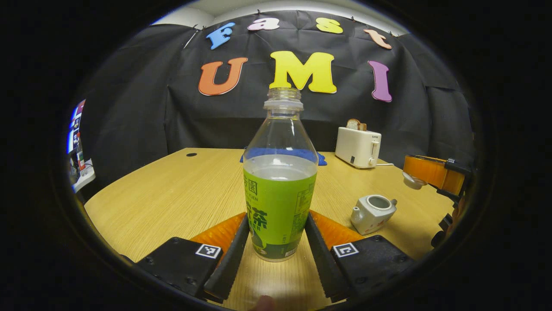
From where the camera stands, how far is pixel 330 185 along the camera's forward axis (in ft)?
1.074

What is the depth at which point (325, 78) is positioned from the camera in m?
0.533

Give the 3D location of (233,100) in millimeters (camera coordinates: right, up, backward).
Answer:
(-209, 322, -605)

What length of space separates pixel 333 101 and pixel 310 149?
60.3cm

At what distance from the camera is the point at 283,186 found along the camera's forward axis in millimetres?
89

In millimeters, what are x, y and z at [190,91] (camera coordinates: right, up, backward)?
(-494, 432, -592)

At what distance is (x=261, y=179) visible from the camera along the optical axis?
0.297ft

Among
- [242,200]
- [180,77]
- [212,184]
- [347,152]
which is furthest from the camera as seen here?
[180,77]

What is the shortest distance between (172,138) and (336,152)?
91.5cm

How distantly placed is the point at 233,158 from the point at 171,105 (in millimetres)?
593

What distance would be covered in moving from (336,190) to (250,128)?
1.644ft

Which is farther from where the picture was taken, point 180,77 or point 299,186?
point 180,77

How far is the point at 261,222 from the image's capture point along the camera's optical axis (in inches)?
3.99

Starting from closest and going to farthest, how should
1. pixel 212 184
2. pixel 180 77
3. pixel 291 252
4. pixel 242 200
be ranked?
pixel 291 252, pixel 242 200, pixel 212 184, pixel 180 77

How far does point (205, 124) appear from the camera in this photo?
2.112ft

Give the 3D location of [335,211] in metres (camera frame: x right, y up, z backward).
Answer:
(0.113, -0.116, -0.222)

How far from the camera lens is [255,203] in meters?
0.100

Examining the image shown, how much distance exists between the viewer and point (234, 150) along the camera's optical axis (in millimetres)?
641

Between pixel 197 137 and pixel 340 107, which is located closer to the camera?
pixel 340 107

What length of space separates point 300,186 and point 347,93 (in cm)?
67.8

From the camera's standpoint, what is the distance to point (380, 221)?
0.138 meters

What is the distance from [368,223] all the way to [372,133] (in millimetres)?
387

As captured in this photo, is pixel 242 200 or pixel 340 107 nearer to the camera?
pixel 242 200
